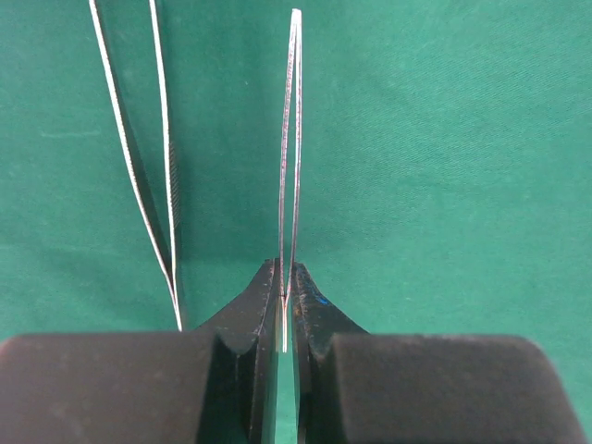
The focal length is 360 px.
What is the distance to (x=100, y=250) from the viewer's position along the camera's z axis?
6.37 inches

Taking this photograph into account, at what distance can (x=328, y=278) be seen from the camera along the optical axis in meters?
0.165

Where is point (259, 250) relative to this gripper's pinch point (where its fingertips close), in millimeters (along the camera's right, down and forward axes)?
(-11, -7, 10)

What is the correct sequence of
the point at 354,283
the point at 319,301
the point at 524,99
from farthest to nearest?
the point at 354,283, the point at 524,99, the point at 319,301

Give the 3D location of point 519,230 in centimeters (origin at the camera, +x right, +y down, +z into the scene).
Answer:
(9.7, 0.2, 15.1)

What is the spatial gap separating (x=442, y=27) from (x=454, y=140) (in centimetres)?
3.9

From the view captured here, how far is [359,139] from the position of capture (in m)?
0.136

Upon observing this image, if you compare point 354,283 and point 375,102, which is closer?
point 375,102

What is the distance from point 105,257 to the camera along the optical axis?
0.164 metres

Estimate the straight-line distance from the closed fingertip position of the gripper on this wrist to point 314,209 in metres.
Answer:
0.027

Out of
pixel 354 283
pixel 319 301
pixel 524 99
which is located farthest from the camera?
pixel 354 283

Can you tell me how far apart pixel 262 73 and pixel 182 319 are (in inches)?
4.73

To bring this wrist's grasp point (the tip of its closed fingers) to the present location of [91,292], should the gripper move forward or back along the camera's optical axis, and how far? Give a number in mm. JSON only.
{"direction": "forward", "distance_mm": 23}

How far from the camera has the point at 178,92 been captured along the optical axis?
13.1cm

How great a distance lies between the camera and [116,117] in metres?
0.135

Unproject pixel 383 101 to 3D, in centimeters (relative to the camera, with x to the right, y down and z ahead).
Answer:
(3.4, -4.5, 13.0)

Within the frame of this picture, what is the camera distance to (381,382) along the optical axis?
0.101 ft

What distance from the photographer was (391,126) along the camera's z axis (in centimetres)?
13.4

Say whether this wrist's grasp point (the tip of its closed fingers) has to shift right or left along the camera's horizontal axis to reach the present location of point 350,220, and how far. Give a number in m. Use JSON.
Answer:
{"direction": "right", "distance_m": 0.027}

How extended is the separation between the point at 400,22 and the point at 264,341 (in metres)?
0.110

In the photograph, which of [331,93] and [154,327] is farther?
[154,327]

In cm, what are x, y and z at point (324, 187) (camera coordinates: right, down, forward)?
(1.4, -1.5, 14.5)

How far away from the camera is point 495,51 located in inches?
4.77

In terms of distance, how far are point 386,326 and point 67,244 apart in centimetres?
15.3

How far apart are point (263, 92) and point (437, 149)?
0.225 feet

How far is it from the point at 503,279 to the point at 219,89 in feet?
0.478
